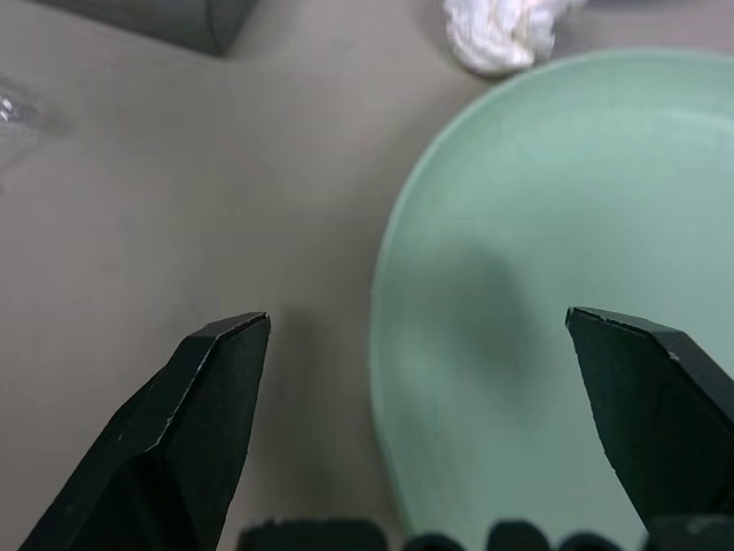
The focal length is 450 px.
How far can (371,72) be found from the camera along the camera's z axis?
0.157 m

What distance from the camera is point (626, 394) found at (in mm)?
79

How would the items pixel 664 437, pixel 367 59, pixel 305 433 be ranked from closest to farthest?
pixel 664 437 → pixel 305 433 → pixel 367 59

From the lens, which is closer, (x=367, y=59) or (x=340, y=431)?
(x=340, y=431)

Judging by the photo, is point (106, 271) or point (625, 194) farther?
point (625, 194)

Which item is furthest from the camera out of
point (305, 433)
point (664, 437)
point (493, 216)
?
point (493, 216)

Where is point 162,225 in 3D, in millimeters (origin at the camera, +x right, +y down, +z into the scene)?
(-57, -14, 127)

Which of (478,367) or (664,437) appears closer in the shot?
(664,437)

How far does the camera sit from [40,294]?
11.7 centimetres

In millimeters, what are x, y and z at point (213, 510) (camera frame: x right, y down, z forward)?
(-24, 37, 71)

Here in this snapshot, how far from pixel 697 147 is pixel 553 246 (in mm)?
72

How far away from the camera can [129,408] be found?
0.063 m

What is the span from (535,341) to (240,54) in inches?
5.29

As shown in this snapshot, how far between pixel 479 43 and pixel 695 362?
117mm

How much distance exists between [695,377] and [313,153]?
112 mm

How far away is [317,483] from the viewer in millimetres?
99

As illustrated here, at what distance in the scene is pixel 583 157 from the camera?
0.147 metres

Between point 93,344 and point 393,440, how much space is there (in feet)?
0.257

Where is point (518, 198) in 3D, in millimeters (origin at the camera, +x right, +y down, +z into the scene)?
(48, -24, 138)

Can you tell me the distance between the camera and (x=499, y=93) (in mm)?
136

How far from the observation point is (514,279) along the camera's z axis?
0.127 metres

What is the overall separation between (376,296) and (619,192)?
0.292 feet

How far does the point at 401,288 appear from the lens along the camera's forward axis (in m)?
0.121
